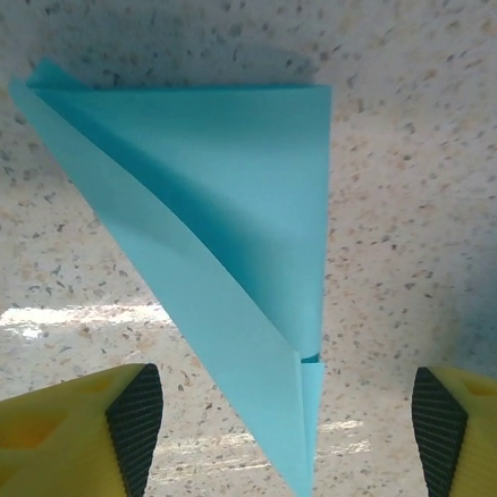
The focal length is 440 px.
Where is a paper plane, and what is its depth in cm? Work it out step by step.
Location: (224, 236)
Edge pixels: (154, 293), (328, 170)
Apparent size = √((328 - 154)² + (293 - 170)²) = 213 px
Real size ≈ 7.1 cm
Depth = focal length × real size / apparent size = 440 × 7.1 / 213 = 14.7 cm
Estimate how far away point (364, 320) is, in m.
0.18
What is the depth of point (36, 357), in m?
0.14
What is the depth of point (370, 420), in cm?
20.5
